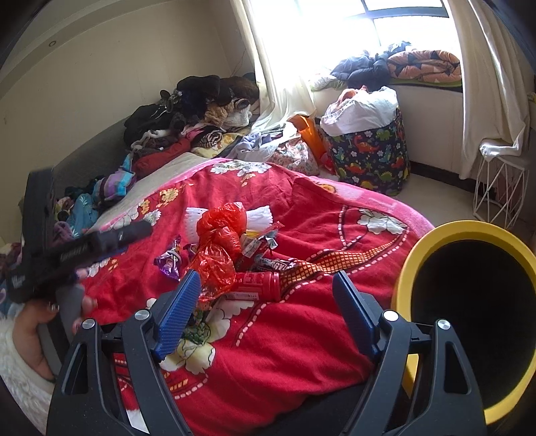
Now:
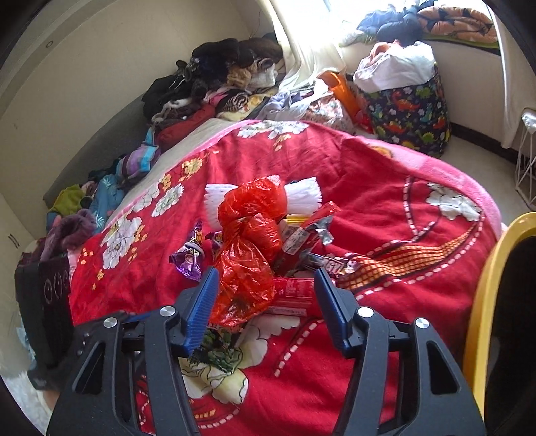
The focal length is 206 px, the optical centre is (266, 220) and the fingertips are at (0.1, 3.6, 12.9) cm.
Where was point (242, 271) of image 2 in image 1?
[213, 263]
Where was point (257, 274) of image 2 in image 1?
[223, 266]
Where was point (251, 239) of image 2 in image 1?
[220, 243]
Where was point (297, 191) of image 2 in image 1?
[254, 214]
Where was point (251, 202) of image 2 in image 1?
[221, 218]
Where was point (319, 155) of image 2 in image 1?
[275, 191]
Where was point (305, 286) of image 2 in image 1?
[257, 276]
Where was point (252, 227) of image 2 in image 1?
[221, 235]
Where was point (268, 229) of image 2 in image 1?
[232, 237]
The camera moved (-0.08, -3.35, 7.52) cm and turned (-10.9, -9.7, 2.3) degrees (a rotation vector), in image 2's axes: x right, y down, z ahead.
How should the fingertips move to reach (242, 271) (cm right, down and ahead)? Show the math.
Match in image 1: (213, 263)
Lens distortion: small
Corrected for the turn = (213, 263) rotated by (10.9, 9.7, -2.3) degrees = (251, 224)
Disparity in y = 224 − 271 = -47 px
Pixels from centre = 224 − 220 = 4 px
Depth = (focal length × move down − pixels from centre × move ahead) / disparity = (206 × (-3.35) − 4 × 7.52) / (-47) = (-690.1 − 30.08) / (-47) = -720.18 / (-47) = 15.3 cm
Right of the camera ≈ -1.9 cm
Down from the camera ≈ 3.9 cm
Offset = (right, down, depth) − fingertips = (-1.9, 3.9, 15.3) − (0.1, 3.6, 12.9) = (-2.0, 0.3, 2.4) cm
Between the fingers? no
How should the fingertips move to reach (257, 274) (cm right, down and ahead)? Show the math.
Match in image 1: (223, 266)
Lens distortion: small
Corrected for the turn = (223, 266) rotated by (10.9, 9.7, -2.3) degrees = (260, 226)
Disparity in y = 226 − 274 = -48 px
Pixels from centre = 226 − 220 = 6 px
Depth = (focal length × move down − pixels from centre × move ahead) / disparity = (206 × (-3.35) − 6 × 7.52) / (-48) = (-690.1 − 45.12) / (-48) = -735.22 / (-48) = 15.3 cm
Right of the camera = (x − centre x) × depth / focal length = (257 − 266) × 15.3 / 206 = -0.7 cm
Down from the camera = (y − centre y) × depth / focal length = (274 − 220) × 15.3 / 206 = 4.0 cm
Offset = (right, down, depth) − fingertips = (-0.7, 4.0, 15.3) − (0.1, 3.6, 12.9) = (-0.8, 0.4, 2.4) cm
Between the fingers? no
